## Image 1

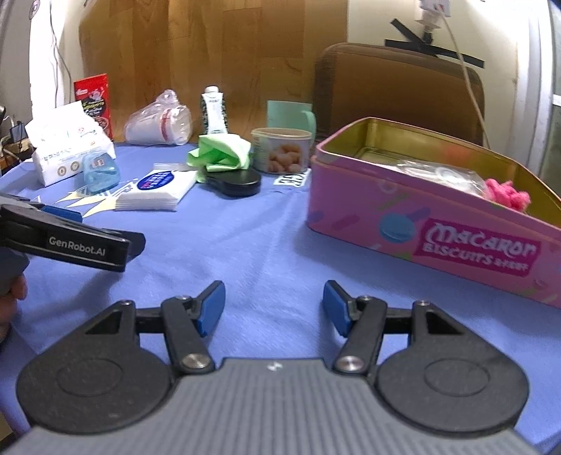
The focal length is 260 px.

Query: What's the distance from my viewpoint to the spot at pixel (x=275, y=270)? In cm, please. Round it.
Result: 18 cm
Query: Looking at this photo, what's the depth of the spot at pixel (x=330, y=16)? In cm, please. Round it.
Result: 39 cm
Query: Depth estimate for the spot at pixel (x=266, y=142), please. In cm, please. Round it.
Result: 33 cm
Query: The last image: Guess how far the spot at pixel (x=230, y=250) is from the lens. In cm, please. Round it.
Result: 20 cm
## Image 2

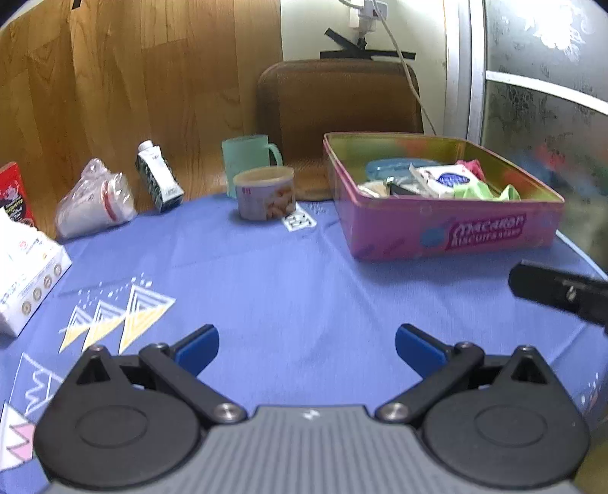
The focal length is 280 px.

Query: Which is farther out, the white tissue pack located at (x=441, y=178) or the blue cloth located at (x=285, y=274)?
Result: the white tissue pack
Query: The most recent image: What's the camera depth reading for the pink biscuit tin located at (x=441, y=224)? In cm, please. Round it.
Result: 26 cm
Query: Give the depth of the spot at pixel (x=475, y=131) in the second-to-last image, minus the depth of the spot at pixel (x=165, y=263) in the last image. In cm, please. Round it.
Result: 9 cm
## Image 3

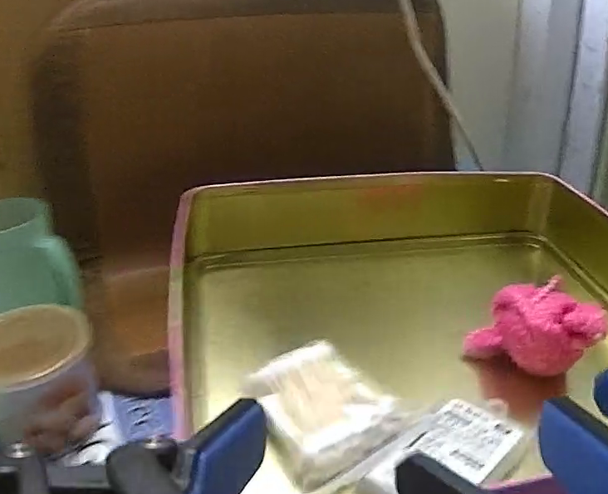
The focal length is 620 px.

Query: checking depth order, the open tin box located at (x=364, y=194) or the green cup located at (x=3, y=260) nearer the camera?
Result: the green cup
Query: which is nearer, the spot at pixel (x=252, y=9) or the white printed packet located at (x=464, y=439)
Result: the white printed packet located at (x=464, y=439)
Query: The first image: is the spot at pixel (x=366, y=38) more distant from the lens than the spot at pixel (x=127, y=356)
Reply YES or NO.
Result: YES
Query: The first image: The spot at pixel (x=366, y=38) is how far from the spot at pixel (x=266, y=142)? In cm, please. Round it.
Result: 33 cm
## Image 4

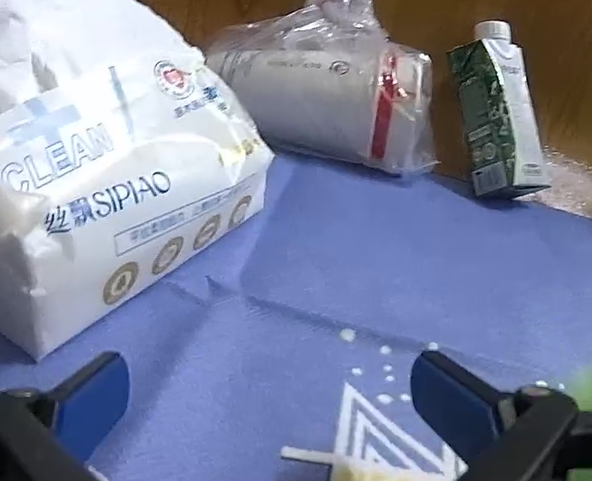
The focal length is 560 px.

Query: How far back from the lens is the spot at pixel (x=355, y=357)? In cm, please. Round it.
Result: 20 cm
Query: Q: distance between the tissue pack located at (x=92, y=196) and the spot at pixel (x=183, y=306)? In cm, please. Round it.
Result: 6 cm
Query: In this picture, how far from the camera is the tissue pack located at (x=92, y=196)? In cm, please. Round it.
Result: 17 cm
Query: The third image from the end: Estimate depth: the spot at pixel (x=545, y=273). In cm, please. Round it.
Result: 9 cm
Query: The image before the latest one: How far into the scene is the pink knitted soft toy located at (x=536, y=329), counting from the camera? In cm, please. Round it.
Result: 33 cm
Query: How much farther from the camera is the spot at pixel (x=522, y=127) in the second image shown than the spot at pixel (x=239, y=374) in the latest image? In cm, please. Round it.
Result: 25 cm
